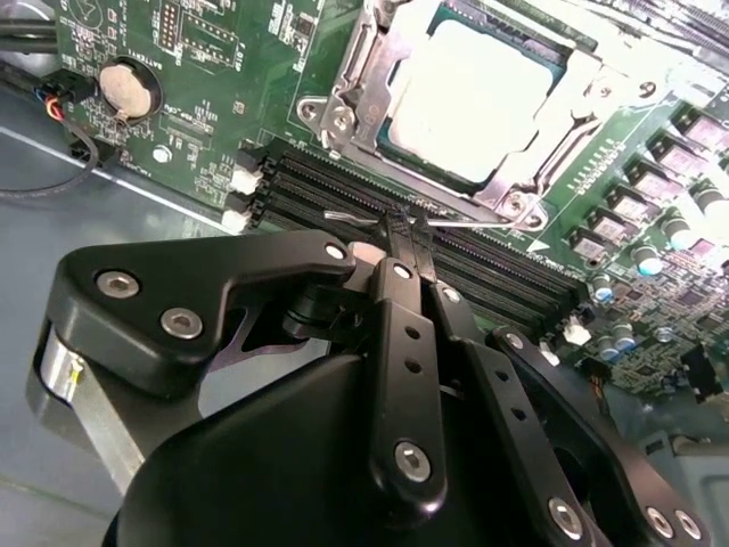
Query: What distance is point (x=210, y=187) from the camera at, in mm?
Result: about 195 mm
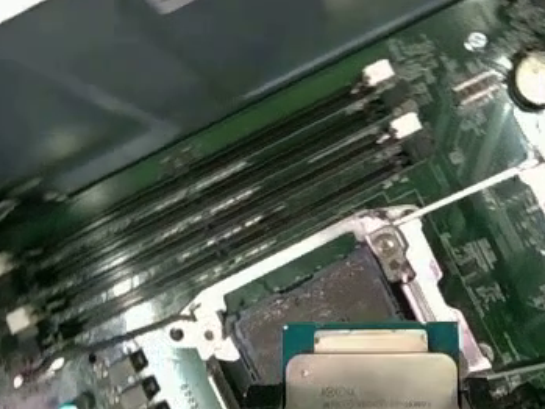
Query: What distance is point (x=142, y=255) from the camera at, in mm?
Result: about 232 mm
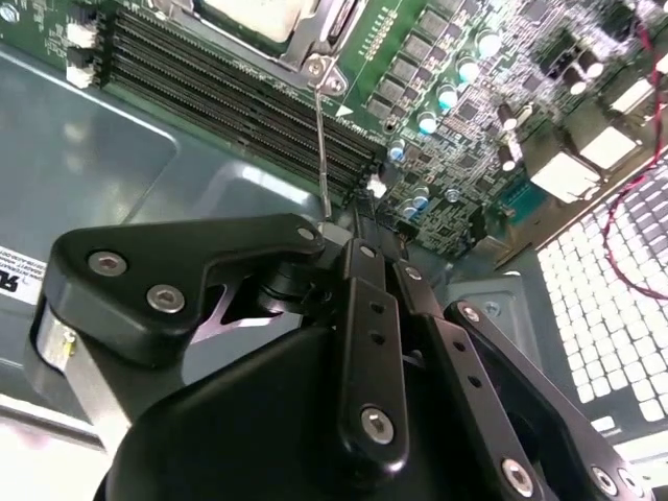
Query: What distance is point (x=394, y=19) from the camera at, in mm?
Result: about 167 mm
